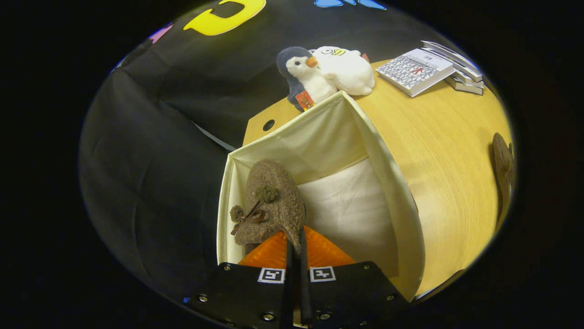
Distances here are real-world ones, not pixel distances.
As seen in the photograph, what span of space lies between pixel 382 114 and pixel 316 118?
0.23 meters

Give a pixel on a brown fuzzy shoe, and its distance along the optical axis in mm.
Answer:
[273,201], 142 mm

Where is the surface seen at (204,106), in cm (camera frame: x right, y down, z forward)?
(-45.0, -36.0, 57.8)

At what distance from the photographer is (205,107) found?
0.58m

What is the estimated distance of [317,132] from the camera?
17.9 cm

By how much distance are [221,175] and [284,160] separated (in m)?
0.65

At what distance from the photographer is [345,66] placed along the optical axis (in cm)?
25.2

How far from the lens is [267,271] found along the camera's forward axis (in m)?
0.07

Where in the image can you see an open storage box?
[397,183]

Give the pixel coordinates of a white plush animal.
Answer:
[346, 68]

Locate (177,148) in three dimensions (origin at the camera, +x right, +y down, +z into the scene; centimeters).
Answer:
(-57.7, -12.3, 55.5)

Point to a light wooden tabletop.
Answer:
(447, 151)

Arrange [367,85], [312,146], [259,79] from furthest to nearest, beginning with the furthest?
[259,79] > [367,85] > [312,146]

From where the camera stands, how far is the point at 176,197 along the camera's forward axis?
0.52 meters

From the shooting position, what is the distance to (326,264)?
77 millimetres

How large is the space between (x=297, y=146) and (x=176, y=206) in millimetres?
669

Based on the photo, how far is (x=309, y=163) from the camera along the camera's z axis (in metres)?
0.24

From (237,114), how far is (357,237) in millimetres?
736

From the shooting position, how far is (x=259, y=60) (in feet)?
1.30

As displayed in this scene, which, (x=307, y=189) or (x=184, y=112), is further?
(x=184, y=112)

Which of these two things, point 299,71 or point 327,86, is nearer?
point 299,71
